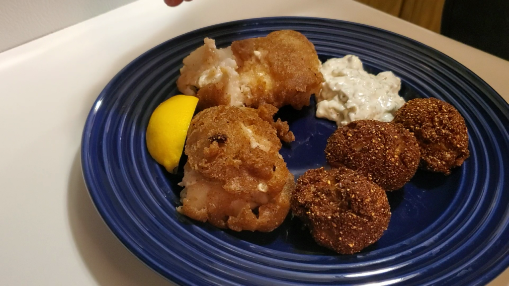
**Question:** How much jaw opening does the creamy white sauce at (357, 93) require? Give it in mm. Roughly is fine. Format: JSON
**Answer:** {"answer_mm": 58}

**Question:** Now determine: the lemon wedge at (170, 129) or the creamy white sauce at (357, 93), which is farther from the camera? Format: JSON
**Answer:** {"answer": "creamy white sauce"}

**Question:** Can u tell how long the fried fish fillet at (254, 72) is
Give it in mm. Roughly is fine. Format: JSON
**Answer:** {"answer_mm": 93}

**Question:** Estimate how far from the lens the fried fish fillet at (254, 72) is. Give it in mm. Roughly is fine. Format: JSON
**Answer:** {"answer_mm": 315}

